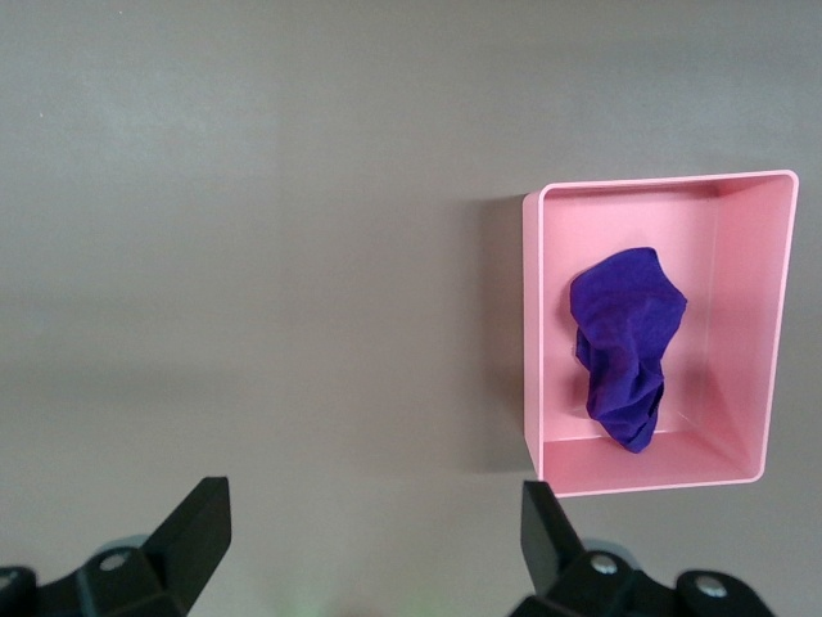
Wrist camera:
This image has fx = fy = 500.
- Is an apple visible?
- no
- Find the cloth. Give the pixel, then the depth in mm. Write 'null' for anything that's not in the picture.
- (626, 342), 524 millimeters
- Can you see a pink bin?
- yes
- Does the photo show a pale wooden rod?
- no
